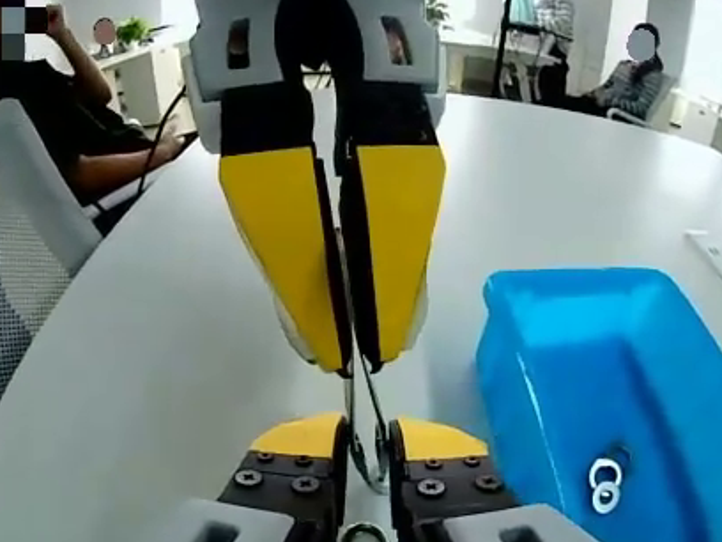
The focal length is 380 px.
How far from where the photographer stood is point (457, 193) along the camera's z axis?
1.074 ft

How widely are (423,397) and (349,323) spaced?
0.380 feet

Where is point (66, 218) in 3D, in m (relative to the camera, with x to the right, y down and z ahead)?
(-0.243, -0.039, 0.236)

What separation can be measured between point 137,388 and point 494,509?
0.179 meters

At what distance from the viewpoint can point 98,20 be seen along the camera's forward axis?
2387 mm

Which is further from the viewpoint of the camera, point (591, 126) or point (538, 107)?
point (538, 107)

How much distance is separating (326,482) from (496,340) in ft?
0.351

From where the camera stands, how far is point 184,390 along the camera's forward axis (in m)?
0.169

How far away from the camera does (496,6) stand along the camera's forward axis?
121.10 inches

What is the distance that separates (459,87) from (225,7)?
2.982m

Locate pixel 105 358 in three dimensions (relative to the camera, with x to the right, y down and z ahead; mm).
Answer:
(-149, 53, 177)

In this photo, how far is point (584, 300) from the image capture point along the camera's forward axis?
0.169 meters

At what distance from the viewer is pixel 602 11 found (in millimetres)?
2749

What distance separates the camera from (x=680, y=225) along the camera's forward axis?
30.3cm

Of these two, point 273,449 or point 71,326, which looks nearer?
point 273,449

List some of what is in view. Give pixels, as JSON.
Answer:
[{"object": "tweezers", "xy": [356, 406]}]

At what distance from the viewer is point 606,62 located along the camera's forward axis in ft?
10.114

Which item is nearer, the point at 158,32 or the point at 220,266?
the point at 220,266
